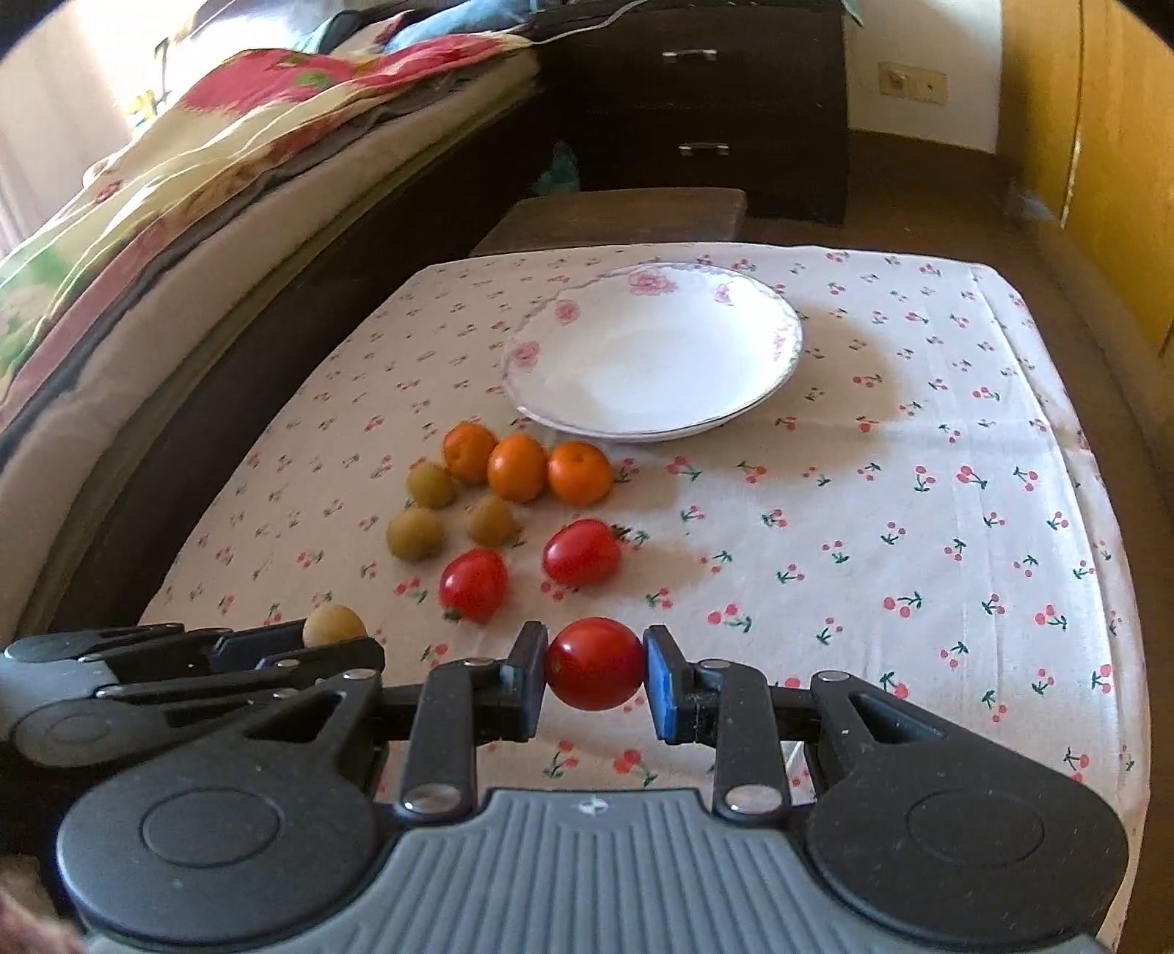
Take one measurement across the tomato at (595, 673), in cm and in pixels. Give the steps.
True span ~ 2.3 cm
Endpoints: (595, 617), (595, 710)
Apparent span = 710 - 617 = 93 px
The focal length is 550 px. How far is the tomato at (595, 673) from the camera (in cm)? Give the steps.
Distance from the camera = focal length * true span / apparent span = 550 * 2.3 / 93 = 13.6 cm
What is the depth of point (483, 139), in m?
0.665
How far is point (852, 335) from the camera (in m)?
0.325
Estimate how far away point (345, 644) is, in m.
0.184
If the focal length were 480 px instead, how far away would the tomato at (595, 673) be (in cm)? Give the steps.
Distance from the camera = focal length * true span / apparent span = 480 * 2.3 / 93 = 11.9 cm
